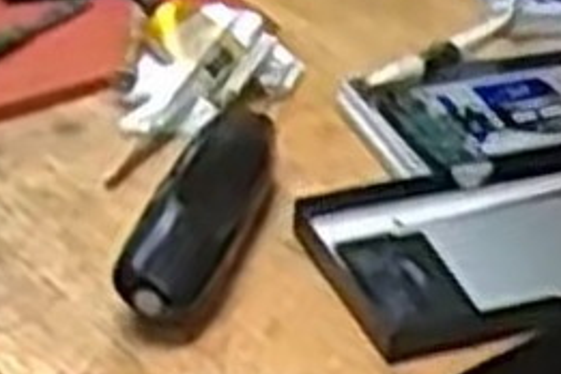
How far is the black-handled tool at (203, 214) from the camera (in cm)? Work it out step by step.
Edges: (260, 112), (141, 319)
Actual size across the line of sight ≈ 9.8 cm
Apparent size = √((260 − 141)² + (319 − 112)²) = 239 px
Focal length ≈ 1710 px
Distance = focal length × actual size / apparent size = 1710 × 9.8 / 239 = 70.1 cm
